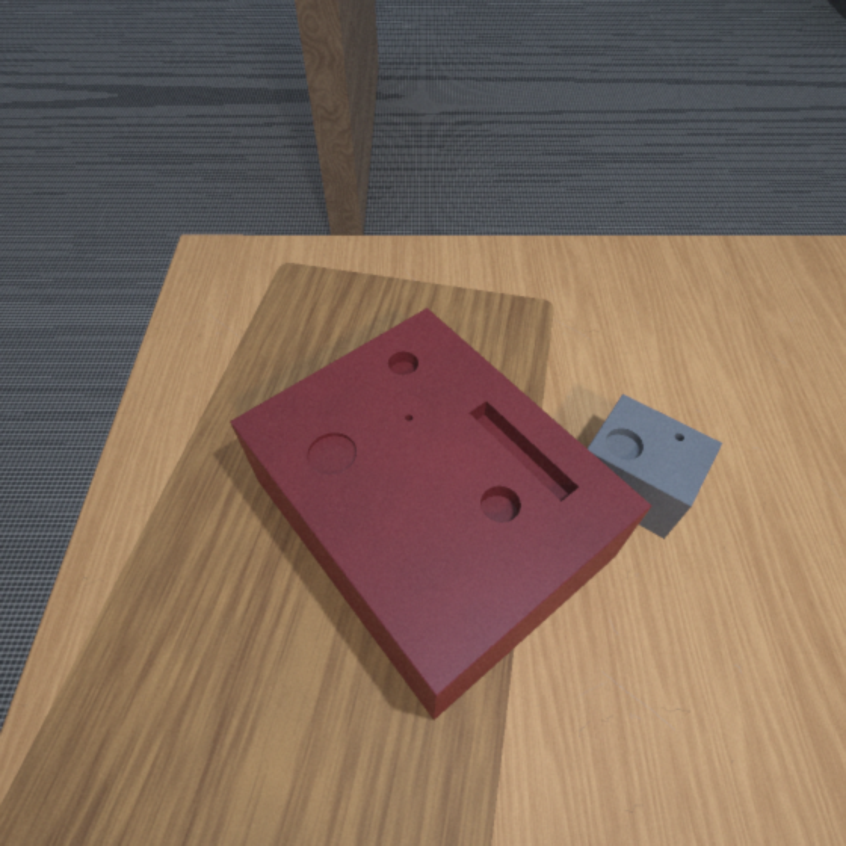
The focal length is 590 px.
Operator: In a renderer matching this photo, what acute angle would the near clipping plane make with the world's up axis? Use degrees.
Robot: 56°
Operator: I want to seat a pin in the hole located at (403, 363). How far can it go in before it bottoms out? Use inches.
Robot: 0.4 inches
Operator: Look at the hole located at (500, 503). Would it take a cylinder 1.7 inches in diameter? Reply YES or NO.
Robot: NO
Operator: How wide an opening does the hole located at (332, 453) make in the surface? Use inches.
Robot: 1.0 inches
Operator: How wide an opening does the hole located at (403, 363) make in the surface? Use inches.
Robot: 0.7 inches
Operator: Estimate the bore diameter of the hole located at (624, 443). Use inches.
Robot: 0.8 inches
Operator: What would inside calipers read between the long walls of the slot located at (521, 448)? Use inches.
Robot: 0.5 inches
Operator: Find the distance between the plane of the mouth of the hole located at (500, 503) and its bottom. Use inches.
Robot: 0.4 inches
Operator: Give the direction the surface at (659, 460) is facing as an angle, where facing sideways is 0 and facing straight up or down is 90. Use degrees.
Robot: 90°
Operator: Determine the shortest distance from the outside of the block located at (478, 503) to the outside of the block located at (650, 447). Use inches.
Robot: 0.6 inches
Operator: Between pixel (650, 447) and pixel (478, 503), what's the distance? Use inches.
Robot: 4.4 inches
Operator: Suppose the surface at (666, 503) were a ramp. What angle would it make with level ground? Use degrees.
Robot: 89°
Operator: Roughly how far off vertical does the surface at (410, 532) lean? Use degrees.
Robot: 90°
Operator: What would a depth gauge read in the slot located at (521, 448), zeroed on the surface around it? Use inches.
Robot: 0.5 inches
